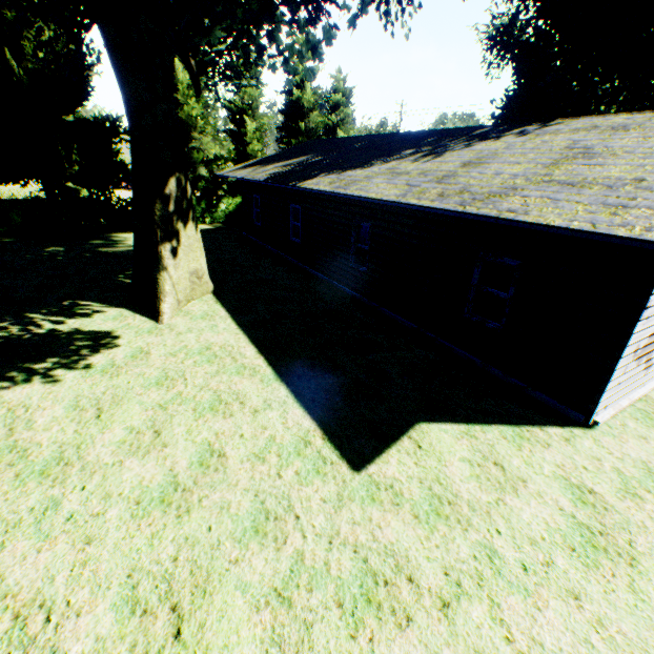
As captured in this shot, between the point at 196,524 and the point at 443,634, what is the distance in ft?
9.99

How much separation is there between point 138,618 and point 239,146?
28942 mm

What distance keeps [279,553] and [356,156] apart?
13.6m

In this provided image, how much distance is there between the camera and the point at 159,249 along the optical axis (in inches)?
385

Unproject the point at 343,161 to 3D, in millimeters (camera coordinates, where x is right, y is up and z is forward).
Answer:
(634, 6567, 13327)

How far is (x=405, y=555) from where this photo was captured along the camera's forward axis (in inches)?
161

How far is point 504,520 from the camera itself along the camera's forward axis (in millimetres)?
4566

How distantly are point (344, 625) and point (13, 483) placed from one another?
15.8 ft

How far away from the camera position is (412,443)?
579 cm

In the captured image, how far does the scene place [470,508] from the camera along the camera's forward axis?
15.5ft

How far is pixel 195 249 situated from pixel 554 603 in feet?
36.6

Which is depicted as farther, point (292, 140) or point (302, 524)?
point (292, 140)

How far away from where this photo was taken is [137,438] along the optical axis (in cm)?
556

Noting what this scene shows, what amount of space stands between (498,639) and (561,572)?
4.09ft

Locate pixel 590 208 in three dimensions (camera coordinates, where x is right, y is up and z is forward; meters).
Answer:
(4.04, 1.82, 5.18)

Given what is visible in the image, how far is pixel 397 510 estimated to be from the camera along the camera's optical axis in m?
4.62

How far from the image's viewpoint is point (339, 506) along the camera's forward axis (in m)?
4.63

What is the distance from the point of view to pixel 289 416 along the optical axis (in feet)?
20.5

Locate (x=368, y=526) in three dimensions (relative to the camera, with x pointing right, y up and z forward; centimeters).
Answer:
(54, -260, 440)

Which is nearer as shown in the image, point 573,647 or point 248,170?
point 573,647

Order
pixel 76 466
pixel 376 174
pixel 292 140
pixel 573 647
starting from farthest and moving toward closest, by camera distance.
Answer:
pixel 292 140, pixel 376 174, pixel 76 466, pixel 573 647

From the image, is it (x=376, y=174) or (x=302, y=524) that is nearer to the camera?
(x=302, y=524)

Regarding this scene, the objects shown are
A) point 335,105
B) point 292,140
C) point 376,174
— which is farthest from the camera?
point 335,105
